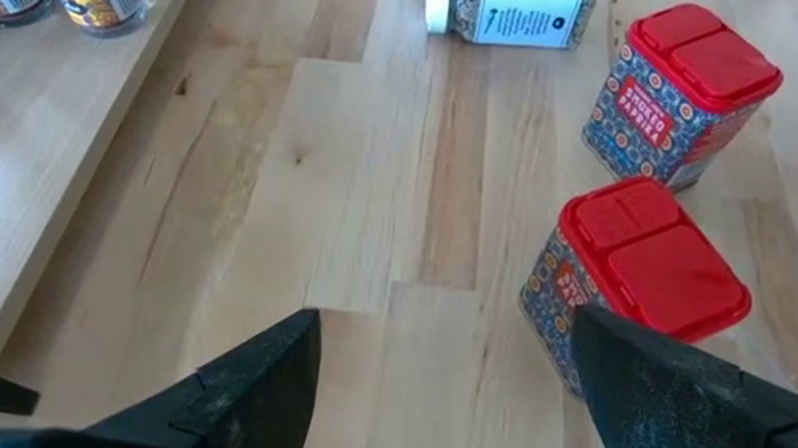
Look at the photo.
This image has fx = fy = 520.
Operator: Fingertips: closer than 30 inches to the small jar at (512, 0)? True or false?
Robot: True
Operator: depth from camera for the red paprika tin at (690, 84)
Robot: Approximately 9.4 inches
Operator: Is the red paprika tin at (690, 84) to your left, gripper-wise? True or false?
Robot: False
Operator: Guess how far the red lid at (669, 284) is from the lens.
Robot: Approximately 7.3 inches
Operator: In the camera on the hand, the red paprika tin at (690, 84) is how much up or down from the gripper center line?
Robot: Up: 1.7 inches
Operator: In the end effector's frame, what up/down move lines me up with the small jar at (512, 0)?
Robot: Up: 3.4 inches
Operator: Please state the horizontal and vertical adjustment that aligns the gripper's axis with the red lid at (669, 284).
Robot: Right: 3.5 inches, then down: 0.9 inches
